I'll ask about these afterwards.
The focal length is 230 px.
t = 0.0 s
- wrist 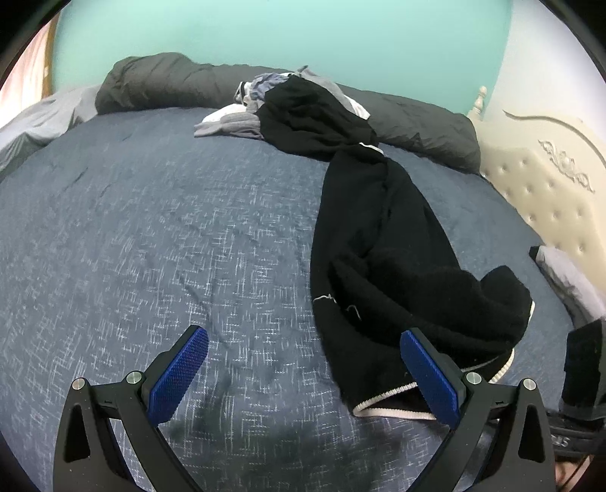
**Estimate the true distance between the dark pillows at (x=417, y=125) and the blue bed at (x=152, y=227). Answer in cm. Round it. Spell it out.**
one hundred two centimetres

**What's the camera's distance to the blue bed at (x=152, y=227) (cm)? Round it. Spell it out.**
twenty-four centimetres

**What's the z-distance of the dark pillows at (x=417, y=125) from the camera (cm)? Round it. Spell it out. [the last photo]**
eighty centimetres

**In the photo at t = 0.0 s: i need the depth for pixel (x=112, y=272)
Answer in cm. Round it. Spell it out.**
eighteen centimetres

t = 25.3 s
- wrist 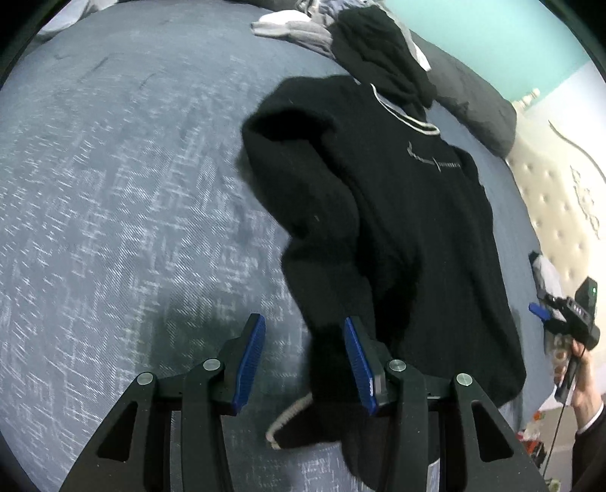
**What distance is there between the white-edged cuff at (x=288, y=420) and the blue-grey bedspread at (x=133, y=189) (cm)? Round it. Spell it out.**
nineteen centimetres

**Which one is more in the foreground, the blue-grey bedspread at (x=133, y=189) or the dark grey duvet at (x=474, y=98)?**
the blue-grey bedspread

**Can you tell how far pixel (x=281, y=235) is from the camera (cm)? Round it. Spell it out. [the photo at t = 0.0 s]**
twenty-nine centimetres

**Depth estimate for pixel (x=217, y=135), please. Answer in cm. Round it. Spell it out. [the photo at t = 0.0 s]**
fifty-one centimetres

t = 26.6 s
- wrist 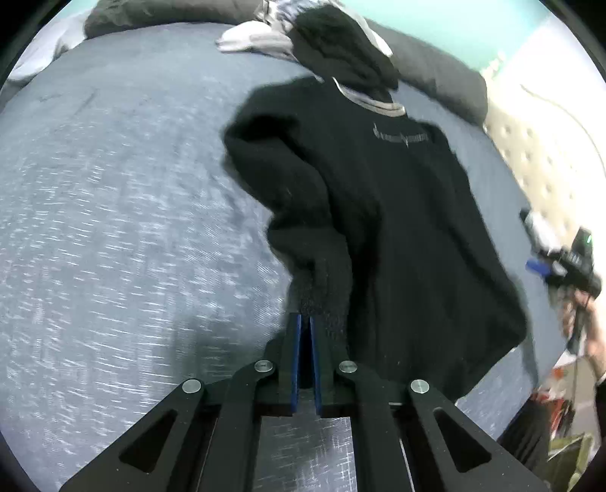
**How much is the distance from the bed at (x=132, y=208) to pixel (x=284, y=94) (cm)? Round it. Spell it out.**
twenty-three centimetres

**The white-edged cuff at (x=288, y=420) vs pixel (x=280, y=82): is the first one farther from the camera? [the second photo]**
nope

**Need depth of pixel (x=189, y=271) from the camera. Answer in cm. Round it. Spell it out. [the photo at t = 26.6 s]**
sixteen centimetres

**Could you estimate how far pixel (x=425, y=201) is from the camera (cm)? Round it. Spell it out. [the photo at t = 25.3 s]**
twenty-seven centimetres

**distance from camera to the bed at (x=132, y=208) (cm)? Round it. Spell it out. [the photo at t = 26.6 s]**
fifteen centimetres

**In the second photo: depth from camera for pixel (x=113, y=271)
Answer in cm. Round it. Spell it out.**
eleven centimetres

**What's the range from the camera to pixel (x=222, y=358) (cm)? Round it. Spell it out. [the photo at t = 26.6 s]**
fourteen centimetres

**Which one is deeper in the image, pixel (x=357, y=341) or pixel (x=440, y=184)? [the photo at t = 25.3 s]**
pixel (x=440, y=184)

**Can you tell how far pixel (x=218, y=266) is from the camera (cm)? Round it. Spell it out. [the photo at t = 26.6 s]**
seventeen centimetres

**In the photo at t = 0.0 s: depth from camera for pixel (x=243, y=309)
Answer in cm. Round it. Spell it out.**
twenty-one centimetres

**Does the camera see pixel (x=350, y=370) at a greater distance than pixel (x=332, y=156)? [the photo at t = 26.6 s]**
nope

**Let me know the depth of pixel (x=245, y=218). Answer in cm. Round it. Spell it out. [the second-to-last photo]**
sixteen centimetres

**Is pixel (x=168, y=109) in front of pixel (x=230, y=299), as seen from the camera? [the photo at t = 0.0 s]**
nope

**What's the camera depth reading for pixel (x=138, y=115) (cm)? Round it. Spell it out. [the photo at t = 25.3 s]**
fourteen centimetres

